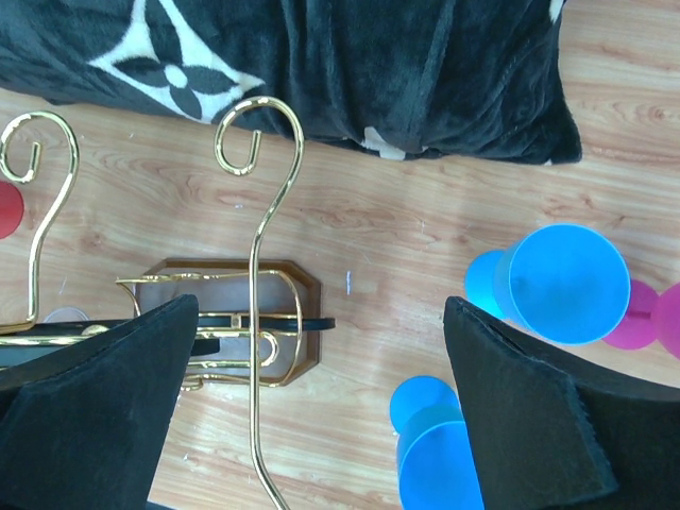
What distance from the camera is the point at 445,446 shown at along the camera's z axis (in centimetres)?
37.0

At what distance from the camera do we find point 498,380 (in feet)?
0.332

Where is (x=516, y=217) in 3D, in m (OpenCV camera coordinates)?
(0.199, -0.039, 0.455)

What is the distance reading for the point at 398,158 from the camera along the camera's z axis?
1.526ft

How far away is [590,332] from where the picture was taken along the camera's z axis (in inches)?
11.36

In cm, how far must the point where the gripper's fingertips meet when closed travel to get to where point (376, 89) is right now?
20.1

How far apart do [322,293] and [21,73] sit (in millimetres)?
361

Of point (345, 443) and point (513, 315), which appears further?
point (345, 443)

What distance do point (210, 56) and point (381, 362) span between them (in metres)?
0.338

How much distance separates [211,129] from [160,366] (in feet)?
1.410

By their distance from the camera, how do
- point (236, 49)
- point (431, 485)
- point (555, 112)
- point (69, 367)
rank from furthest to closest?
point (555, 112) → point (431, 485) → point (236, 49) → point (69, 367)

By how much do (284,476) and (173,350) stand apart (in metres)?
0.393

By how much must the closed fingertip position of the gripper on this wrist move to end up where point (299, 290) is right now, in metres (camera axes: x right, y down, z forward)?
(-0.036, 0.023, 0.312)

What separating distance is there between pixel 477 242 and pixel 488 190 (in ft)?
0.196

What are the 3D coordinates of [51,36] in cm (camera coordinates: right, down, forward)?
(-21.8, -16.5, 31.2)

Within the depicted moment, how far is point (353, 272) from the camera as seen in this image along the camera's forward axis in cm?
46.7

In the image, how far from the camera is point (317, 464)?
1.488ft

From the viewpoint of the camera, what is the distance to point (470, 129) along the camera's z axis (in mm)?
365

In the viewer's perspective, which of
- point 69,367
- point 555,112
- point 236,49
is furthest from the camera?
point 555,112

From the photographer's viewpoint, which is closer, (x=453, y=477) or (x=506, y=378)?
(x=506, y=378)

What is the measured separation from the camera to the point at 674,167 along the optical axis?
1.456 ft

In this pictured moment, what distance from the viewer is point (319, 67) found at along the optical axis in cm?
27.7

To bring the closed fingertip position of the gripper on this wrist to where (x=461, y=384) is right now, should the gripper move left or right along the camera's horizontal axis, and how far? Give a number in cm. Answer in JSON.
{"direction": "right", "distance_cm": 4.6}

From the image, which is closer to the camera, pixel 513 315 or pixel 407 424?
pixel 513 315

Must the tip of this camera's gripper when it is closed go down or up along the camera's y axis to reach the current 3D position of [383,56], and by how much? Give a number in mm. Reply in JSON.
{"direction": "up", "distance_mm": 147}

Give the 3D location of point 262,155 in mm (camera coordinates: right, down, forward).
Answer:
(-87, -114, 488)

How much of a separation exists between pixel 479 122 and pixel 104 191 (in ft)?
1.428
